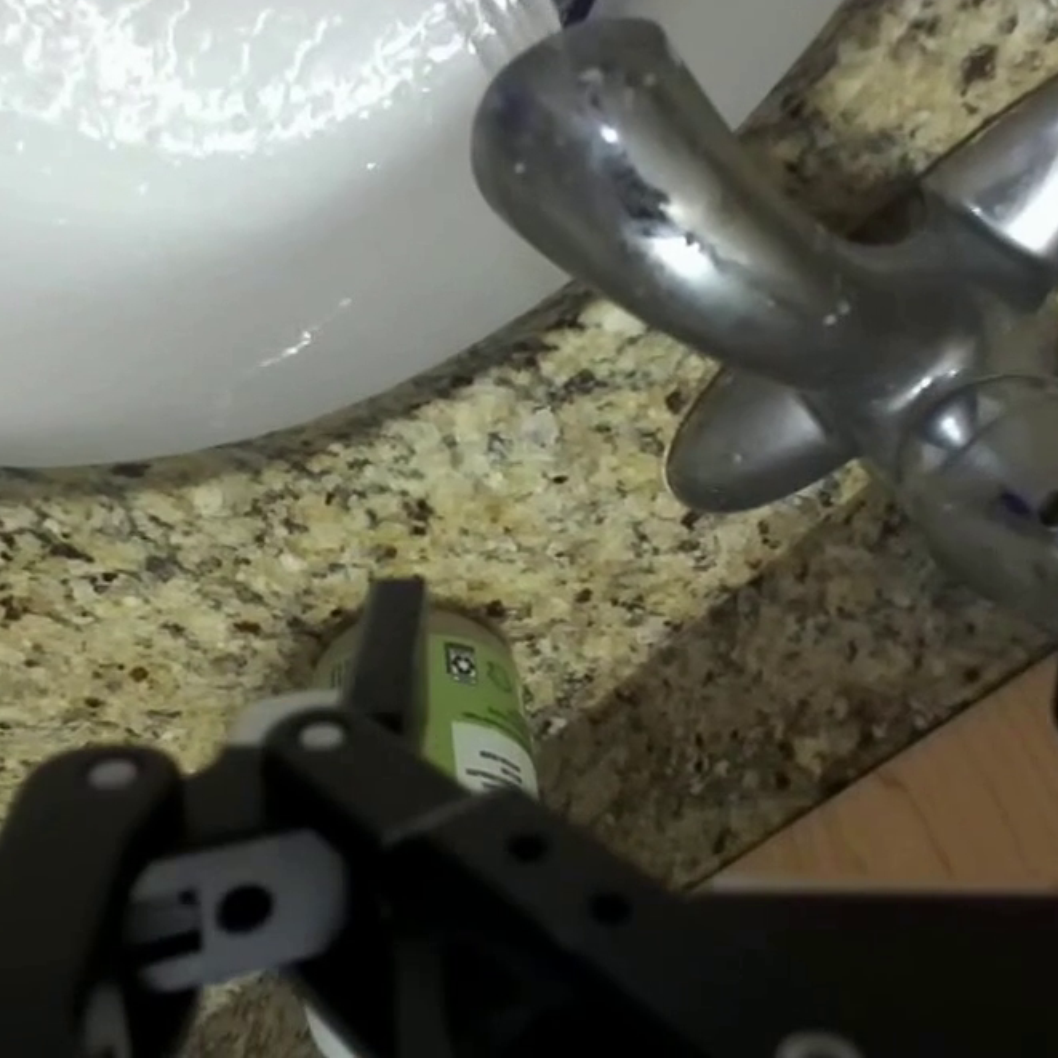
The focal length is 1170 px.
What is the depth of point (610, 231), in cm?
19.5
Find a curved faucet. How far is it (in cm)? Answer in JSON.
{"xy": [893, 348], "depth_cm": 23.0}
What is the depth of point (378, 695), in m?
0.12
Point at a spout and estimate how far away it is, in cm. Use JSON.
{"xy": [623, 183], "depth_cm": 19.1}
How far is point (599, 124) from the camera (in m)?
0.19
